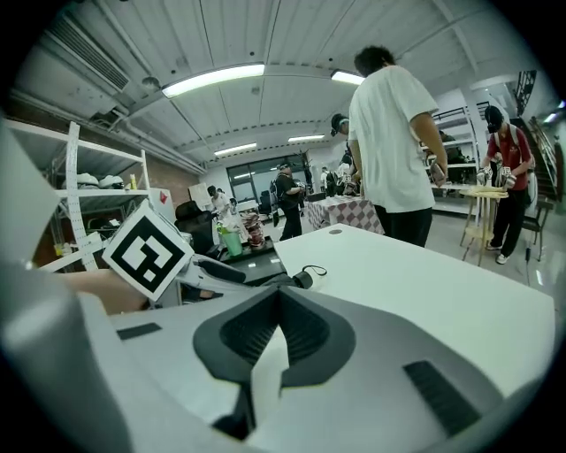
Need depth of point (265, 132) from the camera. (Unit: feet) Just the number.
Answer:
10.6
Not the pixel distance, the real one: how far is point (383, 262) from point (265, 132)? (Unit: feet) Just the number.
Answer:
13.0
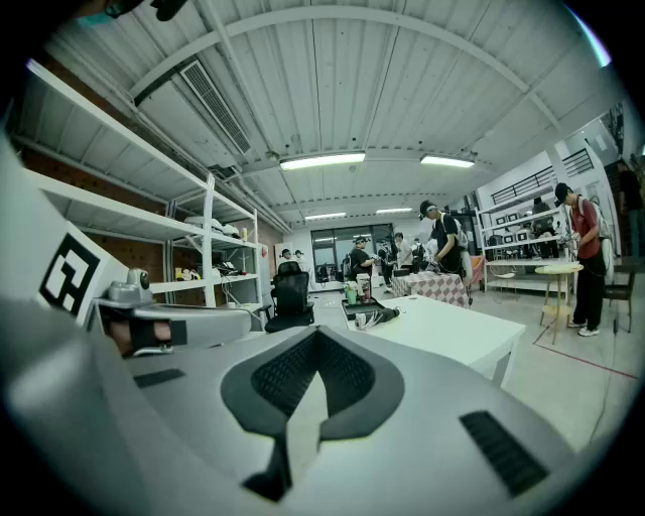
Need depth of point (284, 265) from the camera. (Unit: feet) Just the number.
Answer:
6.9
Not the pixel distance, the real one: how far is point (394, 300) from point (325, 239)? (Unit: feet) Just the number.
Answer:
13.9
